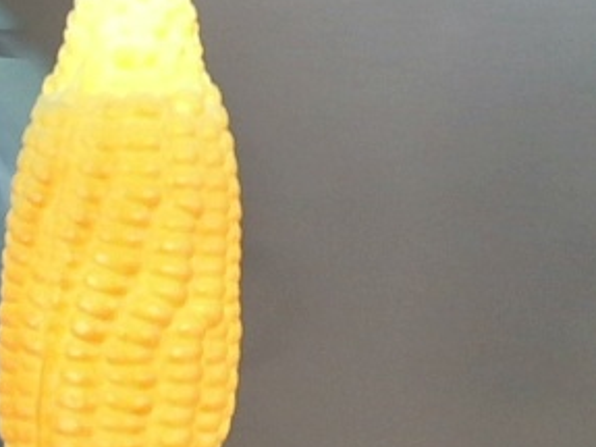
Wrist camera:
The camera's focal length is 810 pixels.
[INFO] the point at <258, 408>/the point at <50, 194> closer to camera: The point at <50, 194>
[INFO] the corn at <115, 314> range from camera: 0.148m
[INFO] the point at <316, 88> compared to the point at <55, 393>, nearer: The point at <55, 393>
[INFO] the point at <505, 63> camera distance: 0.404m
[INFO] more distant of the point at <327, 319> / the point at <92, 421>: The point at <327, 319>
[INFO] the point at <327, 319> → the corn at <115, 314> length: 0.282m
